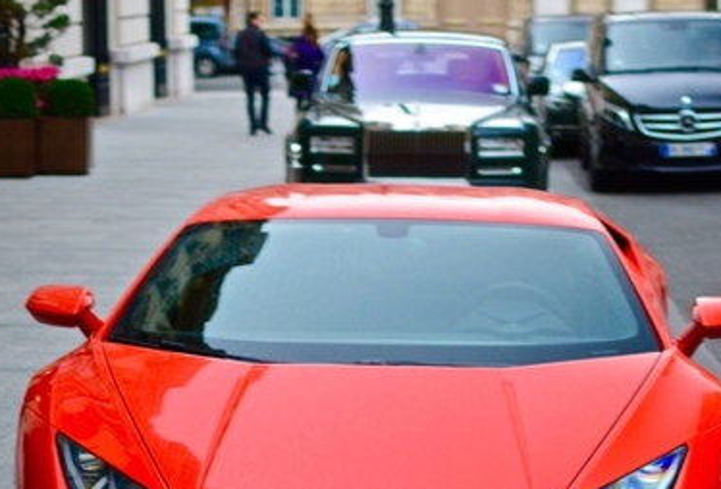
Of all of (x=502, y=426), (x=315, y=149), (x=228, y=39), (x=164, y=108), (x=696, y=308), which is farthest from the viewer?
(x=228, y=39)

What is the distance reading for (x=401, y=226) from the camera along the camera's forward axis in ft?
20.6

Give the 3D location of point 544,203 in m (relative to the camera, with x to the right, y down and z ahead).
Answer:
(0.62, -0.14, 6.72)

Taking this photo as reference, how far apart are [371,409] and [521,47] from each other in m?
28.3

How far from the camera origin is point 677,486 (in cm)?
494

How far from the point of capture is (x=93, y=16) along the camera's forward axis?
3037 centimetres

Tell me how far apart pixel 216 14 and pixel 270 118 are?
34501mm

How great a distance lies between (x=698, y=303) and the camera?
6.25 metres

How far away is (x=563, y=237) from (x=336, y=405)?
1384 mm

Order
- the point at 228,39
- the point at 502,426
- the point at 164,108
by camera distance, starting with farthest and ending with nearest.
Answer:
the point at 228,39, the point at 164,108, the point at 502,426

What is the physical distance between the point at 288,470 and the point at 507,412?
2.15 ft

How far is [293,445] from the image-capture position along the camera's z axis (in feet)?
16.4

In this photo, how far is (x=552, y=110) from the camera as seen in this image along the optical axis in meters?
25.3

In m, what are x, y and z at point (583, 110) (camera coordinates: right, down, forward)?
(2.49, -1.50, 22.21)

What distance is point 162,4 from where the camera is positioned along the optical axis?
36489mm

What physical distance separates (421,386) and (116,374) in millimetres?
863

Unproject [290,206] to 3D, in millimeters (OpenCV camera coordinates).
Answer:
(-229, -122, 6481)

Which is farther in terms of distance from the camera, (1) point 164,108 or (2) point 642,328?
(1) point 164,108

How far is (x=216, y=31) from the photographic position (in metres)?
57.8

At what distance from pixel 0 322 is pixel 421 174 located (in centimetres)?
588

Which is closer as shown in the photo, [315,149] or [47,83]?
[315,149]

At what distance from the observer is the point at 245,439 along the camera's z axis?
5.03 meters
